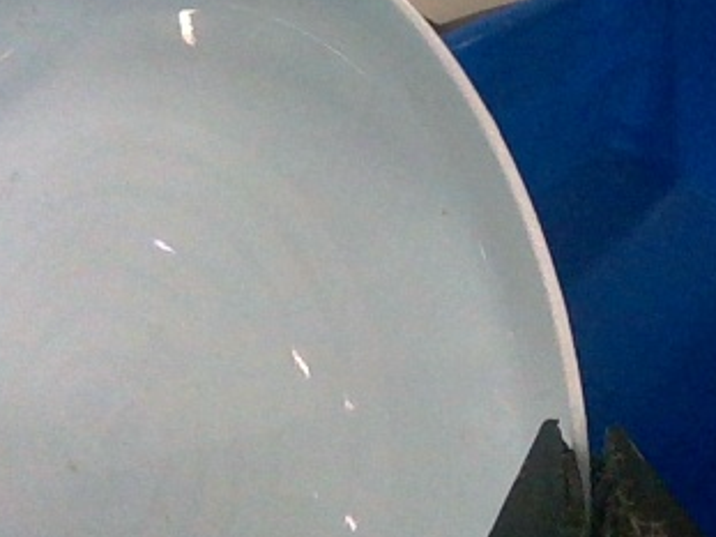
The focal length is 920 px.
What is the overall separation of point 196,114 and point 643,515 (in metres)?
0.093

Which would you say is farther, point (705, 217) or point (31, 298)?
point (705, 217)

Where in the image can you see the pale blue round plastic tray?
[113,358]

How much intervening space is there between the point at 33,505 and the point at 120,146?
0.059 metres

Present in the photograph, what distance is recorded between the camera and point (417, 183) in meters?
0.119

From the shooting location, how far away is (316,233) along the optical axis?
0.132 meters

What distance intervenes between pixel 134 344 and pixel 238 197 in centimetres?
2.9

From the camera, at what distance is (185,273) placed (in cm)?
14.6

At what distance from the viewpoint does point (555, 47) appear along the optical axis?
1.696 ft

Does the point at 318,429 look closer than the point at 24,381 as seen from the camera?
Yes

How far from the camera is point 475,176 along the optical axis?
10.7 cm

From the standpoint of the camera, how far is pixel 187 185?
146mm

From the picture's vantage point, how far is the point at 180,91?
0.479ft

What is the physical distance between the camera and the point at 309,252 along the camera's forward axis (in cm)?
13.3

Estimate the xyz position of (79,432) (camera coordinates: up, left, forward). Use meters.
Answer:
(-0.026, 0.043, 0.153)

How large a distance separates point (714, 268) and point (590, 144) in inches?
5.01

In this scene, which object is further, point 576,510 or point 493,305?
point 493,305

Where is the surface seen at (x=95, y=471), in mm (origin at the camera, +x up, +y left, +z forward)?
(-31, 40, 150)
